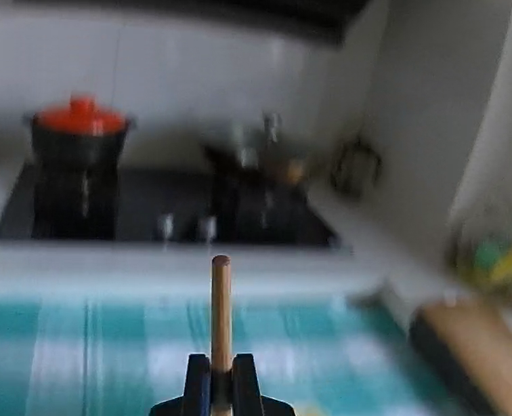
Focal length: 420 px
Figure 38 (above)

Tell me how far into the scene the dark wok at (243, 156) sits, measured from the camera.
Close to 32.8 inches.
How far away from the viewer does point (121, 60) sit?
Depth: 40.8 inches.
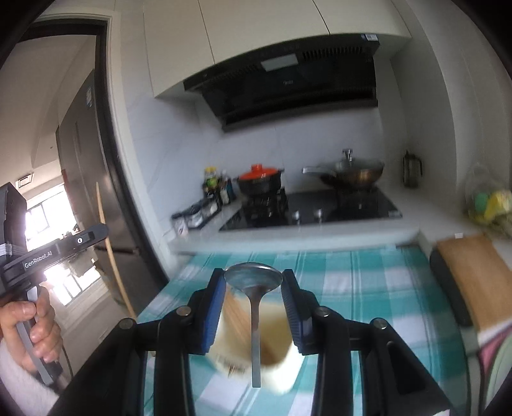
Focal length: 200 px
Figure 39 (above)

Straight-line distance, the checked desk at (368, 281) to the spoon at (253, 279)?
roughly 17.7 inches
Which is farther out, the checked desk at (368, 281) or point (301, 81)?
Point (301, 81), it's more distant.
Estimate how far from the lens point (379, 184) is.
It's about 35.8 inches away.
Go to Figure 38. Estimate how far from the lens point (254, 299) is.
Close to 30.0 inches.
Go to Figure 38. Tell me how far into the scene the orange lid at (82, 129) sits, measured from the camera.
It's roughly 29.8 inches from the lens.
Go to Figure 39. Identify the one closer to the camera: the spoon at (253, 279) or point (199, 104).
The nearer one is the spoon at (253, 279).
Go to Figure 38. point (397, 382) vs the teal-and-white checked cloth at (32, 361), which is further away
Point (397, 382) sits farther back.
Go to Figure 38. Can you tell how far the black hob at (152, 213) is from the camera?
I'd say 34.8 inches.
